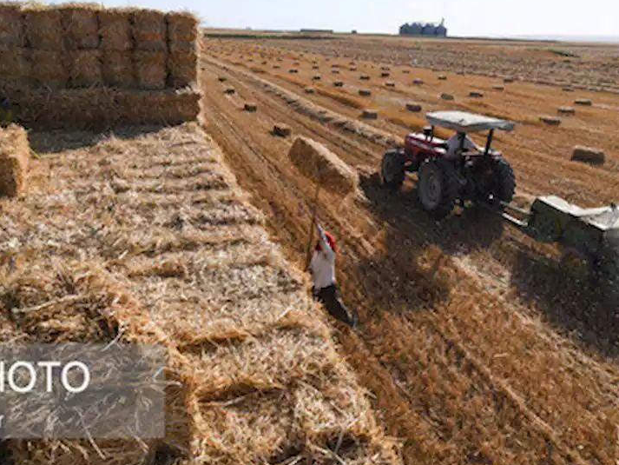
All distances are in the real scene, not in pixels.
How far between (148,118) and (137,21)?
2.24 meters

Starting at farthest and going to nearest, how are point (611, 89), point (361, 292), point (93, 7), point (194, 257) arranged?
point (611, 89)
point (93, 7)
point (361, 292)
point (194, 257)

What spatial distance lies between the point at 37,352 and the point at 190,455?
107cm

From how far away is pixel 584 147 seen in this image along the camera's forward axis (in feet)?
42.9

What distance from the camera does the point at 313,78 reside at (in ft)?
90.6

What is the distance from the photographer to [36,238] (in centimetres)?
532

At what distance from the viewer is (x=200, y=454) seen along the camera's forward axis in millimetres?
3049

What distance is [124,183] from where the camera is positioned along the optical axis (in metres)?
6.96

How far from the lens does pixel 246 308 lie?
176 inches

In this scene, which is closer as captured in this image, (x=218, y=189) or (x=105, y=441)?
(x=105, y=441)

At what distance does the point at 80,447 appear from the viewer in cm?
260

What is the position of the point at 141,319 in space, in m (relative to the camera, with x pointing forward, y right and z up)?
(3.13, -1.06, -0.53)

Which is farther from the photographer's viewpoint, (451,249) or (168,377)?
(451,249)

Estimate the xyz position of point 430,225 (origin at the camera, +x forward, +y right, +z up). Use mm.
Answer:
(8487, 2214, 153)

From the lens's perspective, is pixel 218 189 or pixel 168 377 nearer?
pixel 168 377

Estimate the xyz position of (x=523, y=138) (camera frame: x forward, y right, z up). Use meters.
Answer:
(14.72, 6.99, 3.08)

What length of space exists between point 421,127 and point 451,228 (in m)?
8.32

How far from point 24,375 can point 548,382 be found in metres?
4.80

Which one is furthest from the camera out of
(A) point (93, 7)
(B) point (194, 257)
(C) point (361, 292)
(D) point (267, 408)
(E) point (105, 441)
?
(A) point (93, 7)

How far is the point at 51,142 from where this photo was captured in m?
9.06

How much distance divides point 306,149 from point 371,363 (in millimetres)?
4027

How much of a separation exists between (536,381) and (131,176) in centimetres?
614

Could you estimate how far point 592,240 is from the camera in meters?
6.28
